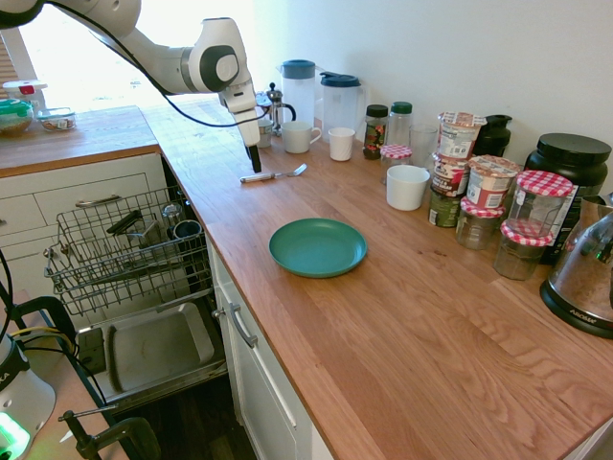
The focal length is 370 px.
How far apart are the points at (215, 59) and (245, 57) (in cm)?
11.7
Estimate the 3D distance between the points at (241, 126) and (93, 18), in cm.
34.2
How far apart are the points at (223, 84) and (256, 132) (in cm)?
12.6
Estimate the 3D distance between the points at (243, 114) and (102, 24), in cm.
32.2
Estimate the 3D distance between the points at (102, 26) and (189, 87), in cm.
21.9
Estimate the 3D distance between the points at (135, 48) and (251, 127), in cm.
26.5
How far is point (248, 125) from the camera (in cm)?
82.4
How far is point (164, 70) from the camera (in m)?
0.751
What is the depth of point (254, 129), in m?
0.832
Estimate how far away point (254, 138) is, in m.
0.842
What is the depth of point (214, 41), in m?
0.736
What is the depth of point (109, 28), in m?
0.553
